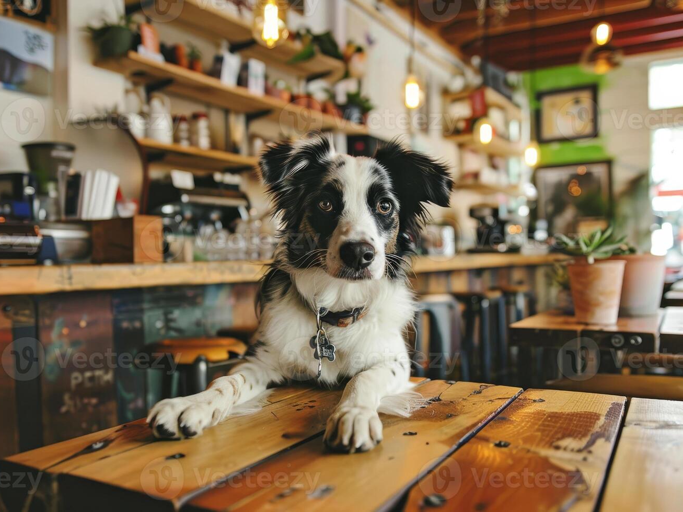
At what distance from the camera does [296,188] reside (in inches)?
61.1

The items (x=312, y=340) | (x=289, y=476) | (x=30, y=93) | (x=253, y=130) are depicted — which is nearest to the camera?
(x=289, y=476)

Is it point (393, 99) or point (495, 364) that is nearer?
point (495, 364)

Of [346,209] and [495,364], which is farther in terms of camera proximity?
[495,364]

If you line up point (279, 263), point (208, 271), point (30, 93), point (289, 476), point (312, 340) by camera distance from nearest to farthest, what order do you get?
point (289, 476), point (312, 340), point (279, 263), point (208, 271), point (30, 93)

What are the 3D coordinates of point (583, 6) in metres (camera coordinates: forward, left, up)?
(6.10, -2.89, 2.99)

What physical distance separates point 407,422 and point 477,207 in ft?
17.8

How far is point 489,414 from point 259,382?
58 centimetres

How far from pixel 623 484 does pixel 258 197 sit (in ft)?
12.2

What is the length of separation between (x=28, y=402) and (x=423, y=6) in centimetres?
581

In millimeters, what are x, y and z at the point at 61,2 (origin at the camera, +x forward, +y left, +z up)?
(2777, 1540, 1395)

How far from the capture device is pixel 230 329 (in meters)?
2.25

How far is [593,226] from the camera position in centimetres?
842

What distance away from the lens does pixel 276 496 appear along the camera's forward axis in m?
0.66

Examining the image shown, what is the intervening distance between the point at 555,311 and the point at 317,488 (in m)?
2.00

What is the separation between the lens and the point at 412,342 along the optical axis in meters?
2.12

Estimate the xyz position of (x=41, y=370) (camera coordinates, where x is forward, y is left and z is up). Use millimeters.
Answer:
(1710, 1018, -387)

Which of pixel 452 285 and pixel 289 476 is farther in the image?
pixel 452 285

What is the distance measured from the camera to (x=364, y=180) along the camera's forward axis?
1463mm

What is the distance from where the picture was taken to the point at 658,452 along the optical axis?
79 centimetres

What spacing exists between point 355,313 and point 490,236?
470 cm

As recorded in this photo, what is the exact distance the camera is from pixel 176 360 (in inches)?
69.3

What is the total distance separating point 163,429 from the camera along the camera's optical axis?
0.88 m
